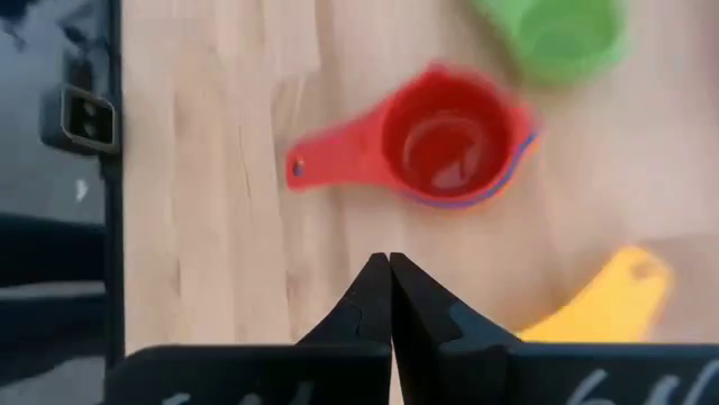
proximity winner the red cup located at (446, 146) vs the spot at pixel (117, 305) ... The red cup located at (446, 146).
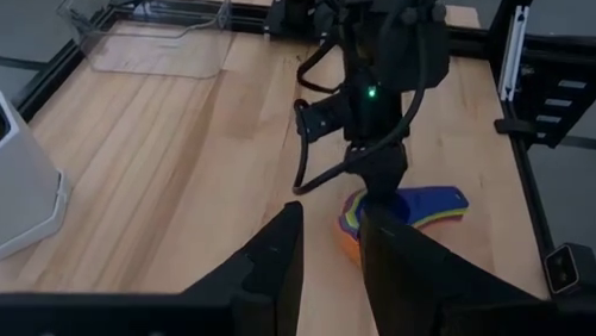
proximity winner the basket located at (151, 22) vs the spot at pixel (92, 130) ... The spot at pixel (92, 130).
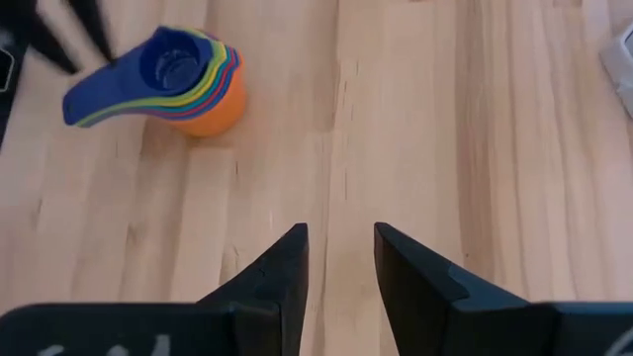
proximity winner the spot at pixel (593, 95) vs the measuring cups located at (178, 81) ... The measuring cups located at (178, 81).
